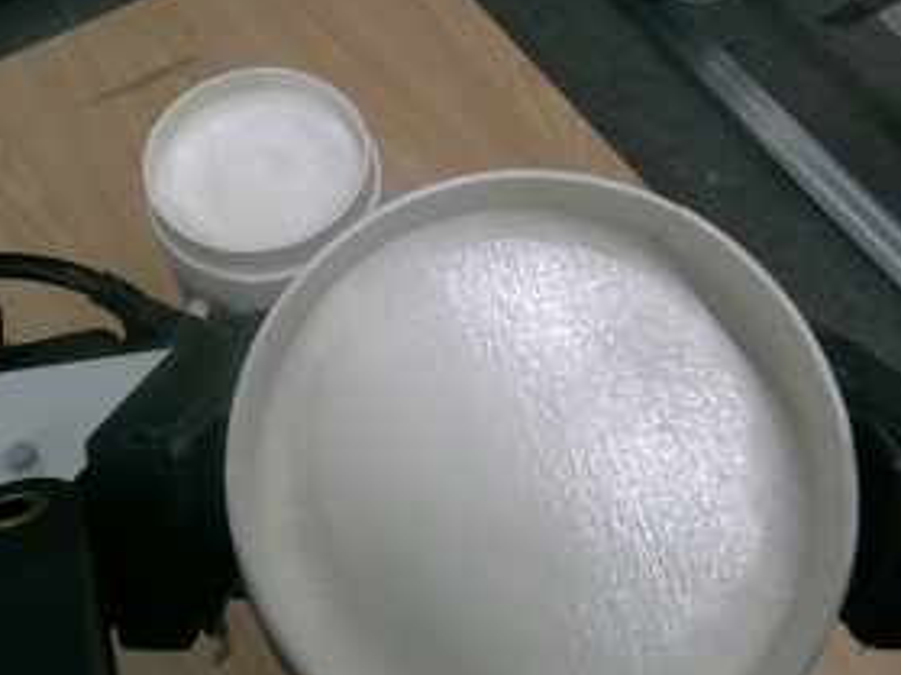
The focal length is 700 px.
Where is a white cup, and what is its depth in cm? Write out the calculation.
Location: (259, 153)
Endpoints: (170, 254), (337, 92)
Size in pixels = sqrt((337 - 170)**2 + (254 - 92)**2) = 233 px
Physical size ~ 6.2 cm
Distance from the camera = focal length * physical size / size in pixels = 700 * 6.2 / 233 = 18.6 cm
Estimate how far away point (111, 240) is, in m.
0.45
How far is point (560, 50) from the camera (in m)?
1.44
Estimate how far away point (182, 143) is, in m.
0.18
